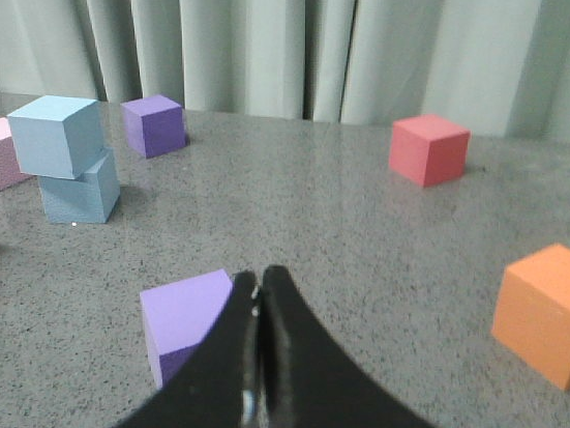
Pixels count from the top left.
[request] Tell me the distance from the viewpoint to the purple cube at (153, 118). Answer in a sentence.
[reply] From where the picture was taken, the purple cube at (153, 118) is about 65.2 centimeters away.
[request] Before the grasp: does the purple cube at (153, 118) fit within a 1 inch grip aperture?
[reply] No.
